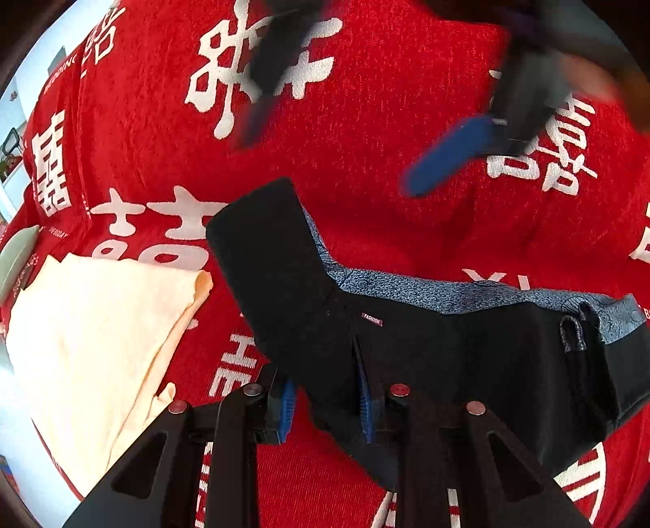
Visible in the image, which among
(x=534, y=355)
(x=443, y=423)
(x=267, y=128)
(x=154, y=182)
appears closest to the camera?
(x=443, y=423)

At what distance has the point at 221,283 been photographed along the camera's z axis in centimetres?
25.6

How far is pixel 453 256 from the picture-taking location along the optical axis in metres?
0.283

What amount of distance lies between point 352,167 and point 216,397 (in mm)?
251

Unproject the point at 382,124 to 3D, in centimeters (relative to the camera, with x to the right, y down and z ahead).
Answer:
(5.4, -14.6, 20.6)

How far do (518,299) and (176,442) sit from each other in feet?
0.980

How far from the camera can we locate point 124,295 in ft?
0.801

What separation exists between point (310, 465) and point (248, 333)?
12.8 centimetres

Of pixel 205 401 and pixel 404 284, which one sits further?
pixel 404 284

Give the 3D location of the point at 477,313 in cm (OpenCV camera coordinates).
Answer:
(14.9, 3.7, 21.5)

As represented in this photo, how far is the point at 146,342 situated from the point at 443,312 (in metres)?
0.298

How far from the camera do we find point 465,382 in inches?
6.75

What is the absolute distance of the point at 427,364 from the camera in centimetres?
18.6

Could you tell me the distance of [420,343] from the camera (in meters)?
0.199

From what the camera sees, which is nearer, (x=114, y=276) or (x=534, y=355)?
(x=534, y=355)

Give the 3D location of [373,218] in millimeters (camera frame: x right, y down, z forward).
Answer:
(53, -66, 277)

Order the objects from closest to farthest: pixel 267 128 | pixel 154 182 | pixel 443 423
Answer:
pixel 443 423, pixel 267 128, pixel 154 182

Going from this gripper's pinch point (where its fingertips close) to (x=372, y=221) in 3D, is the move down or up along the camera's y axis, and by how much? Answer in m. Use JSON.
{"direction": "up", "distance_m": 0.097}

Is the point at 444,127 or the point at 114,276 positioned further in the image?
the point at 114,276

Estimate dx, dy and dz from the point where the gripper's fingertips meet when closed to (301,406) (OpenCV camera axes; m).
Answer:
(-0.019, 0.067, 0.048)

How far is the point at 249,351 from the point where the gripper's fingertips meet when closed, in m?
0.107

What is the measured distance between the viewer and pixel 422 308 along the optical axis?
223 mm

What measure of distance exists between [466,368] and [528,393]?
0.069m

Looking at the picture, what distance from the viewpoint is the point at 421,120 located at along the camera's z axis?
0.639 feet

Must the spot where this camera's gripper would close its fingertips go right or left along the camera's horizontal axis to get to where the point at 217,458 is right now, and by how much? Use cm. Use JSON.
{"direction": "left", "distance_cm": 2.8}

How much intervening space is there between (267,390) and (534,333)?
0.820 ft

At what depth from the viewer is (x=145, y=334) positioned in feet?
0.680
